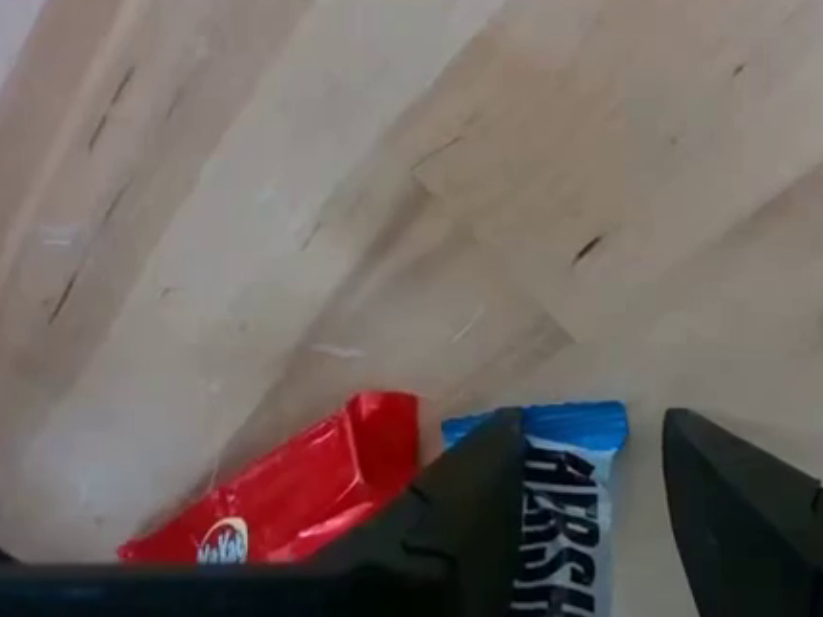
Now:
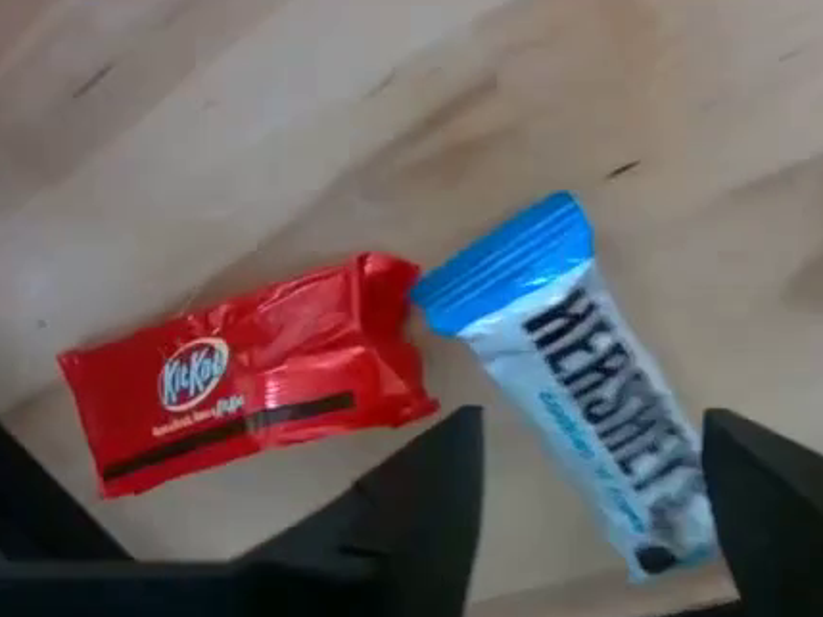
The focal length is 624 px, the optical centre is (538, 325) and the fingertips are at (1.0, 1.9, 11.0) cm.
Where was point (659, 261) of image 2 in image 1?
[665, 329]
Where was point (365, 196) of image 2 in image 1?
[340, 335]
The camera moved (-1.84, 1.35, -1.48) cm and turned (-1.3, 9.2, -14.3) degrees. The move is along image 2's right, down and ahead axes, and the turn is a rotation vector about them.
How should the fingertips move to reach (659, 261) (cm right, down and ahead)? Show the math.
Same point in image 1: (665, 329)
Lens distortion: small
With the camera's turn undone = (665, 329) rotated by (1.3, -9.2, 14.3) degrees = (561, 333)
Parallax in x = 561 − 659 = -98 px
Pixels from centre = 561 − 538 = 23 px
Depth = (focal length × move right − pixels from centre × move ahead) ÷ parallax = (624 × (-1.84) − 23 × (-1.48)) ÷ (-98) = (-1148.16 − (-34.04)) ÷ (-98) = -1114.12 ÷ (-98) = 11.4 cm
Right of the camera = (x − centre x) × depth ÷ focal length = (659 − 538) × 11.4 ÷ 624 = 2.2 cm
Down from the camera = (y − centre y) × depth ÷ focal length = (261 − 325) × 11.4 ÷ 624 = -1.2 cm
From the fingertips = (right, down, depth) − fingertips = (2.2, -1.2, 11.4) − (1.0, 1.9, 11.0) = (1.2, -3.1, 0.4) cm
Between the fingers? no
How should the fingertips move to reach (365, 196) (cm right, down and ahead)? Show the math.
Same point in image 1: (340, 335)
Lens distortion: small
With the camera's turn undone = (340, 335) rotated by (1.3, -9.2, 14.3) degrees = (229, 256)
Parallax in x = 229 − 365 = -136 px
Pixels from centre = 229 − 538 = -309 px
Depth = (focal length × move right − pixels from centre × move ahead) ÷ parallax = (624 × (-1.84) − (-309) × (-1.48)) ÷ (-136) = (-1148.16 − 457.32) ÷ (-136) = -1605.48 ÷ (-136) = 11.8 cm
Right of the camera = (x − centre x) × depth ÷ focal length = (365 − 538) × 11.8 ÷ 624 = -3.3 cm
Down from the camera = (y − centre y) × depth ÷ focal length = (196 − 325) × 11.8 ÷ 624 = -2.4 cm
From the fingertips = (right, down, depth) − fingertips = (-3.3, -2.4, 11.8) − (1.0, 1.9, 11.0) = (-4.3, -4.3, 0.8) cm
Between the fingers? no
